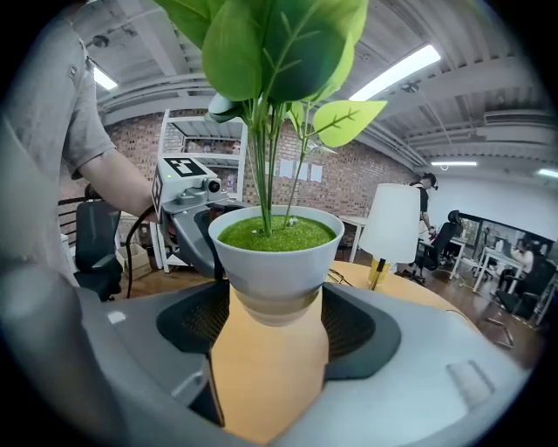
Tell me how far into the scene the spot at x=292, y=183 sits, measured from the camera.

Approximately 2.22 m.

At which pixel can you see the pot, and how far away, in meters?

x=275, y=257, 0.06 m

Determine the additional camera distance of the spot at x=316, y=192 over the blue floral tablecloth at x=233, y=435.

I don't see a blue floral tablecloth.

